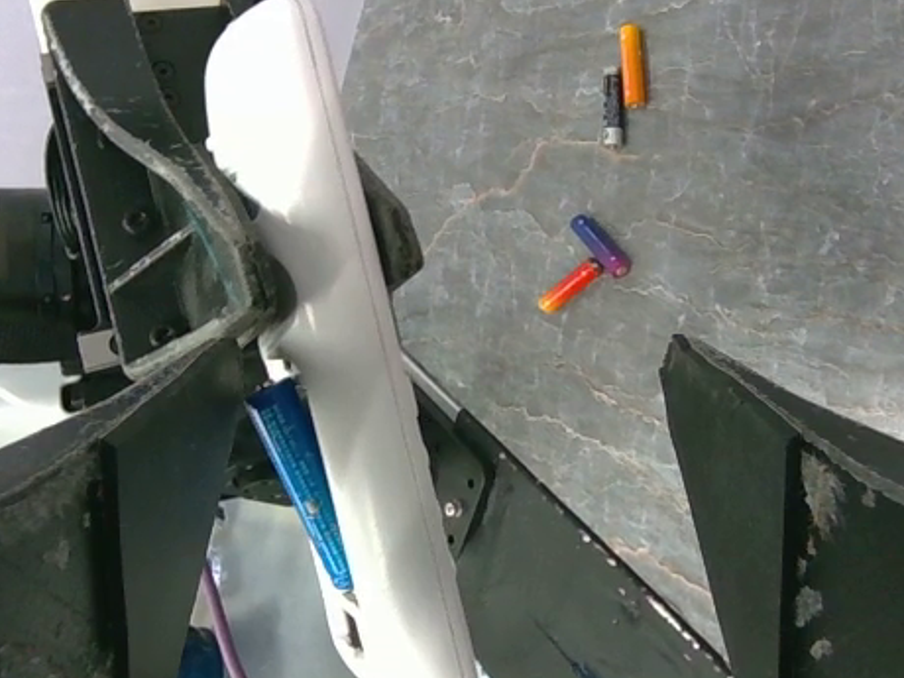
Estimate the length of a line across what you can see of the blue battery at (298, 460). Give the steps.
Real size ≈ 4.2 cm
Endpoints: (268, 385), (349, 588)
Apparent size = √((349 − 268)² + (588 − 385)²) = 219 px
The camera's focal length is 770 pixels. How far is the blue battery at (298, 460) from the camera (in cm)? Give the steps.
Depth = focal length × real size ÷ apparent size = 770 × 4.2 ÷ 219 = 14.8 cm
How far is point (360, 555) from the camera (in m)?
0.14
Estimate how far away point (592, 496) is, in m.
0.39
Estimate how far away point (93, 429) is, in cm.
9.9
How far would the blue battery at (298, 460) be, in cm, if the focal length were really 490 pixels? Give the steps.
Depth = focal length × real size ÷ apparent size = 490 × 4.2 ÷ 219 = 9.4 cm
